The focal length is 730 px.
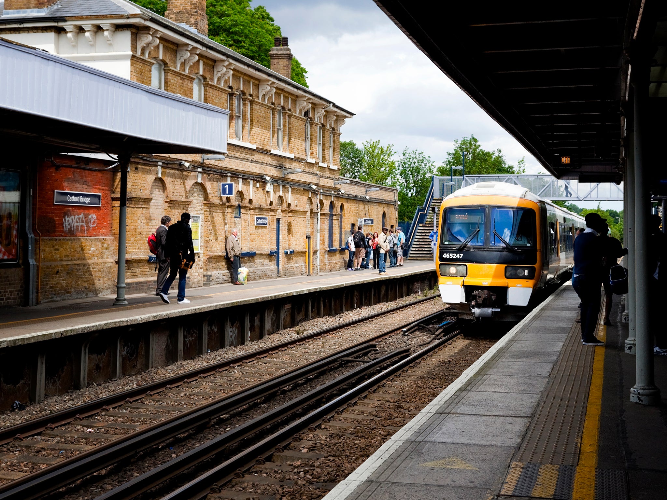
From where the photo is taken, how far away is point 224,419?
8352 millimetres

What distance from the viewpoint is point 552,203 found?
22.0m

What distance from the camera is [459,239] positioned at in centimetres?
1515

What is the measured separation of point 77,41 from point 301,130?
12.0 meters

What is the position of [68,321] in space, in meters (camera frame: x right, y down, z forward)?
(-4.14, 1.12, 11.38)

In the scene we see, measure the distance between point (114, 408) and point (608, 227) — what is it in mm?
7788

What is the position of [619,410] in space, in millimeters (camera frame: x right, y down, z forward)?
(2503, 1405, 6367)

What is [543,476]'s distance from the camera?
463 centimetres

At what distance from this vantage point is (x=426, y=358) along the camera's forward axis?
12.8 meters

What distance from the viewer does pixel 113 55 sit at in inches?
711

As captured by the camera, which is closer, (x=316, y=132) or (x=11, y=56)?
(x=11, y=56)

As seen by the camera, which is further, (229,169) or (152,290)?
(229,169)

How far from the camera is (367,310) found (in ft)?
72.5

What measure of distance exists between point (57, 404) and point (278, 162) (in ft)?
59.4

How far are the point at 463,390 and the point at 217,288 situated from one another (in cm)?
1355

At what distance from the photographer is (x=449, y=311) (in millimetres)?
18609

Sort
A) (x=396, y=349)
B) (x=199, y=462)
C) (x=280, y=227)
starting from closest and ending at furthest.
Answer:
(x=199, y=462), (x=396, y=349), (x=280, y=227)

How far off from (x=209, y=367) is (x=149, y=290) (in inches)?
304

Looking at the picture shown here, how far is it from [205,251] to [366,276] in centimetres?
648

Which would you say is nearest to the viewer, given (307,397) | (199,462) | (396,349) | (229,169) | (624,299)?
(199,462)

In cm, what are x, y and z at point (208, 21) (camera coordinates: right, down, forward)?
(-666, -1217, 3888)

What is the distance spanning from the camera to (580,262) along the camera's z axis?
32.1 feet

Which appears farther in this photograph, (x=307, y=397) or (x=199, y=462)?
(x=307, y=397)
